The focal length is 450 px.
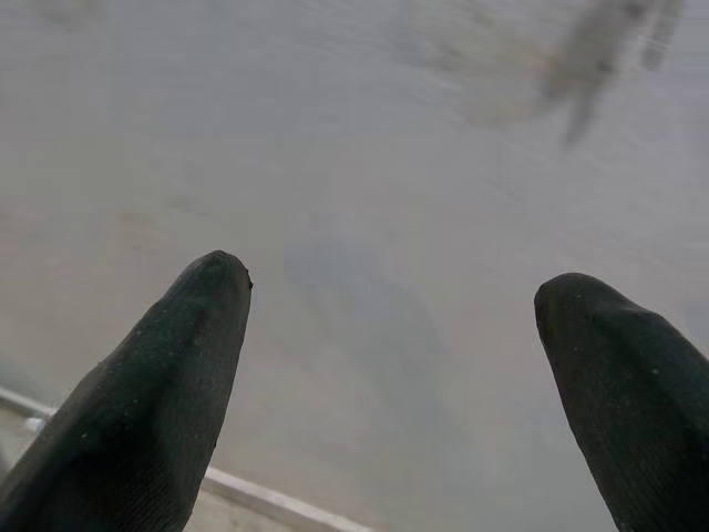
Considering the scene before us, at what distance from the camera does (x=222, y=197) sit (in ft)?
1.198

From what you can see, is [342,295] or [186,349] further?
[342,295]

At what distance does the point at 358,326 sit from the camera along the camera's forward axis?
40.0cm

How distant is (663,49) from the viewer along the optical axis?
207 millimetres

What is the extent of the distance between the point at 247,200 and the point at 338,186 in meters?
0.084

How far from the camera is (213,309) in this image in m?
0.079

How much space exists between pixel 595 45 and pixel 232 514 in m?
0.858

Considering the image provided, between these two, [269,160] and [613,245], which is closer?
[613,245]

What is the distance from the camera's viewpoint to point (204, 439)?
74mm

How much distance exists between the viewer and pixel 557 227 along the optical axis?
10.94 inches

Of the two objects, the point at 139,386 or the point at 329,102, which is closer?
the point at 139,386

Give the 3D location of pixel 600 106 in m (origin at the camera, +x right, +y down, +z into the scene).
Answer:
(0.128, -0.080, 0.231)

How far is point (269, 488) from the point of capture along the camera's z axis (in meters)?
0.744

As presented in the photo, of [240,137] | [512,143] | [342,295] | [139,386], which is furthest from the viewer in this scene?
[342,295]

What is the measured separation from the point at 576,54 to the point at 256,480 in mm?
756

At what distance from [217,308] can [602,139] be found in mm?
236

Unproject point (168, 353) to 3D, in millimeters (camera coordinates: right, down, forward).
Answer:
(-27, 14, 66)

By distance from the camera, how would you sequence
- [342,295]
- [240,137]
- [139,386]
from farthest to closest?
[342,295]
[240,137]
[139,386]

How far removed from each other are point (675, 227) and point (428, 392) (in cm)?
24.7

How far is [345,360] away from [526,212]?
0.235 metres

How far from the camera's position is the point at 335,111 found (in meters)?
0.284

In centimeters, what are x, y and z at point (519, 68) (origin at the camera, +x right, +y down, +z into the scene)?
(8.7, -10.1, 23.4)

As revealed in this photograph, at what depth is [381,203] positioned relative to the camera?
0.313 meters
